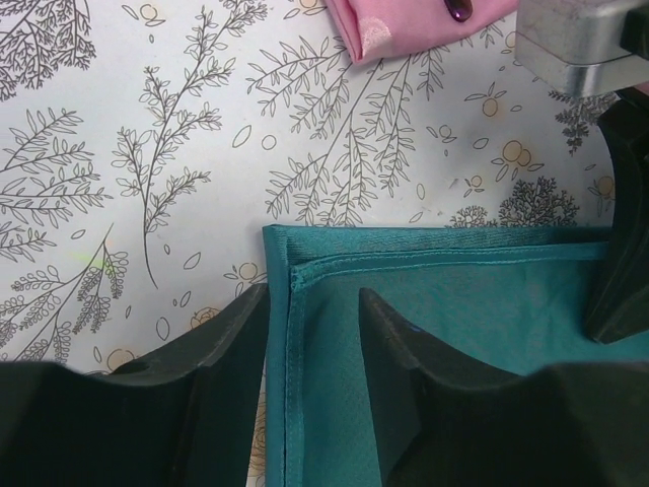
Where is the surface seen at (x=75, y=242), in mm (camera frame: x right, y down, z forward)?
(-95, -2, 155)

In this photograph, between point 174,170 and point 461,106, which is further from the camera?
point 461,106

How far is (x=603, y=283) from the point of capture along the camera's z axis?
0.19 meters

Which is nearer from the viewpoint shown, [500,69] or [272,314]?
[272,314]

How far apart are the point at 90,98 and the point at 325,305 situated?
4.91 inches

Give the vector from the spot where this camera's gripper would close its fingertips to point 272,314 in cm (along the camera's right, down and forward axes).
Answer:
(-1.7, 0.9, 1.3)

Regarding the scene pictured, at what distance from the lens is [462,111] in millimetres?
186

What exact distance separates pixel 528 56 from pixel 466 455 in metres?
0.12

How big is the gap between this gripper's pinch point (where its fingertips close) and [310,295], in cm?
2.0

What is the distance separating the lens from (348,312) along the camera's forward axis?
0.589ft

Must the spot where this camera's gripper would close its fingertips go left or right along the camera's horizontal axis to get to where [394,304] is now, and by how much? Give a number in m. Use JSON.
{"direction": "right", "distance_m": 0.038}

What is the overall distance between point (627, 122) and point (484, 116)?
2.36 inches

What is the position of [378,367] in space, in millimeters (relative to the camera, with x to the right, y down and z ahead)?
(17, 32, 107)

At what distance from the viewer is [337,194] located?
0.18m

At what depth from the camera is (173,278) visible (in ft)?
0.54

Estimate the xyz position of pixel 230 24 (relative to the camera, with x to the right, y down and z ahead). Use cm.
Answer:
(-3.5, -9.0, 16.0)

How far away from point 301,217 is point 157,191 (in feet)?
0.20

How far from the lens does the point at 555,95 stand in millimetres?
196

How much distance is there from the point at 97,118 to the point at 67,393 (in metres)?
0.15

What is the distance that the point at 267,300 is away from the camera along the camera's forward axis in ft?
0.51

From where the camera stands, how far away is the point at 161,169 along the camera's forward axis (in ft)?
0.52

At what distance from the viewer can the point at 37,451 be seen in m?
0.03

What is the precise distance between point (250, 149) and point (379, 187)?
0.06 meters

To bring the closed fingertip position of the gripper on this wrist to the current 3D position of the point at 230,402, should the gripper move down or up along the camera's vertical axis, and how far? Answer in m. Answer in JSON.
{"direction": "down", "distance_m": 0.017}
